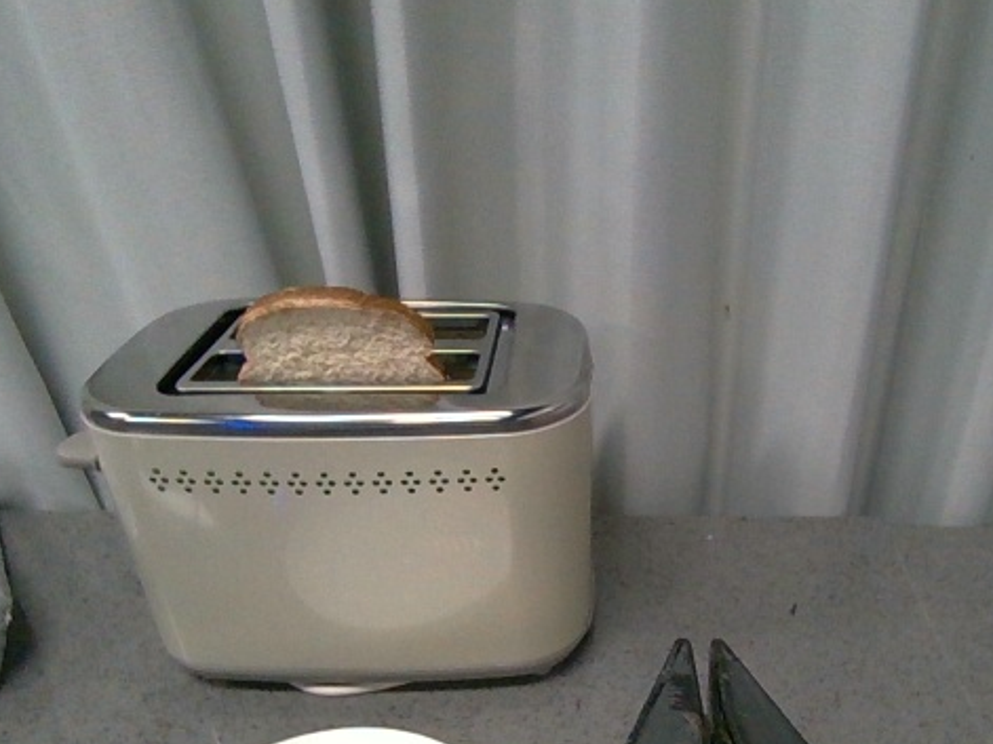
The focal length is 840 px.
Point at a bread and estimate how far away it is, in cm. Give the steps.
Pixel: (300, 336)
Edges: (237, 336), (433, 336)
Size in pixels = 433 - 237 = 196 px
Actual size ~ 9.3 cm
Distance from the camera = focal length * actual size / size in pixels = 840 * 9.3 / 196 = 39.9 cm
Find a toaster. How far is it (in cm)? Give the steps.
Pixel: (338, 538)
Edges: (112, 497), (589, 497)
Size in pixels = 589 - 112 = 477 px
Actual size ~ 23.7 cm
Distance from the camera = focal length * actual size / size in pixels = 840 * 23.7 / 477 = 41.7 cm
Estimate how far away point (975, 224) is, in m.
0.568
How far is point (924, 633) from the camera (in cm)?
53.8
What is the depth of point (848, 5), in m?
0.474
